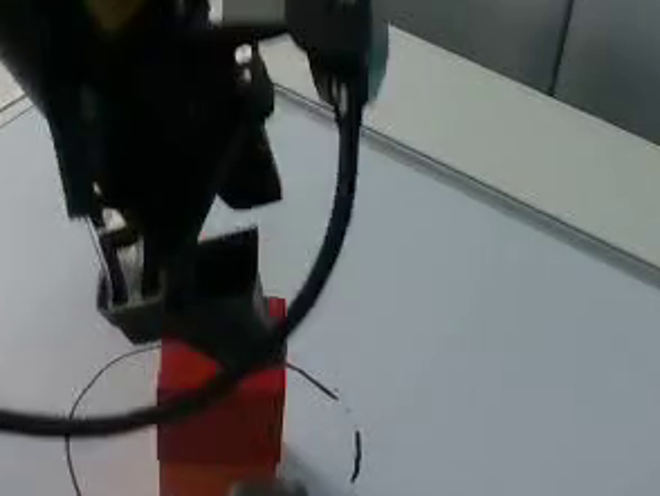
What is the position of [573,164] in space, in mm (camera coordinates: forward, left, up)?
(801, -143, 49)

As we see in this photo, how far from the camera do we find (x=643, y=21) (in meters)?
0.859

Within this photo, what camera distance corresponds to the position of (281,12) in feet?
1.381

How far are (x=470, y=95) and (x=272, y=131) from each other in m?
0.133

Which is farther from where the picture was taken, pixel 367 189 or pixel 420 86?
pixel 420 86

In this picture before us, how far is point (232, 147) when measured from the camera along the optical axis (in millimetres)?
433

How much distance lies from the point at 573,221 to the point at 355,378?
0.587ft

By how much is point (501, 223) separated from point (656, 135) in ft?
0.667

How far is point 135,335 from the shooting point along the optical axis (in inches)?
17.03

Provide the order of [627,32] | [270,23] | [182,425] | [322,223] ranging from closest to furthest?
[270,23] → [182,425] → [322,223] → [627,32]

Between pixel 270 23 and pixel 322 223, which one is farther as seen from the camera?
pixel 322 223

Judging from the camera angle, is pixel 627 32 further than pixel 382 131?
Yes

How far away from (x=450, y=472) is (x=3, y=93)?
1.211 ft

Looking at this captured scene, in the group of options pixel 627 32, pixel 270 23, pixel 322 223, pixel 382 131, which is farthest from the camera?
pixel 627 32

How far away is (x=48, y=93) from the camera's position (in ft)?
1.307

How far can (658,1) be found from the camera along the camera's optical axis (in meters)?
0.844

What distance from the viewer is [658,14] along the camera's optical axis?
2.788ft

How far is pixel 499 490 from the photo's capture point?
0.620 metres

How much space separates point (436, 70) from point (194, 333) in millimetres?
450

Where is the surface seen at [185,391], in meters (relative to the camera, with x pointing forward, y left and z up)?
(0.524, 0.055, -0.055)

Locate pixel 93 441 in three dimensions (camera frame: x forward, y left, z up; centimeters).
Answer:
(62.4, 10.7, -8.7)

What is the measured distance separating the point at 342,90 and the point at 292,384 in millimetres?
258

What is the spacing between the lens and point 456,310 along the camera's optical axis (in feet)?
2.294
